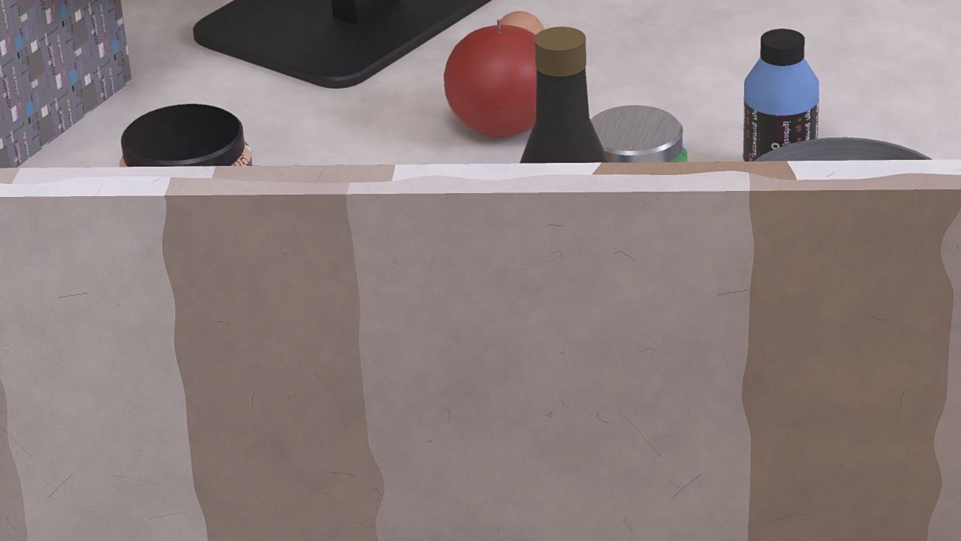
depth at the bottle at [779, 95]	1.67 m.
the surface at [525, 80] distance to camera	1.76 m.
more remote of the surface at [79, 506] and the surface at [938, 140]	The surface at [938, 140].
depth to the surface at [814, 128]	1.70 m.
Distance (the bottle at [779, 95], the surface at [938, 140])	0.16 m.
